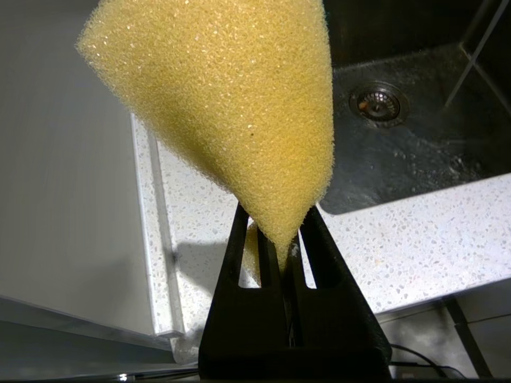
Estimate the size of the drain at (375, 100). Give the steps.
Physical size ≈ 11.3 cm
Endpoints: (357, 88), (404, 119)
Size in pixels = sqrt((404 - 357)^2 + (119 - 88)^2) = 56 px
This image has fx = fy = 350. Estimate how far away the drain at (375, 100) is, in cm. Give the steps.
Distance from the camera = focal length * physical size / size in pixels = 350 * 11.3 / 56 = 70.6 cm
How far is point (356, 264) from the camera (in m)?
0.320
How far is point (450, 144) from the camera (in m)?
0.630
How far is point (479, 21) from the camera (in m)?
0.682
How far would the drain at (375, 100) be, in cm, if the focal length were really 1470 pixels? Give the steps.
Distance from the camera = focal length * physical size / size in pixels = 1470 * 11.3 / 56 = 296.6 cm
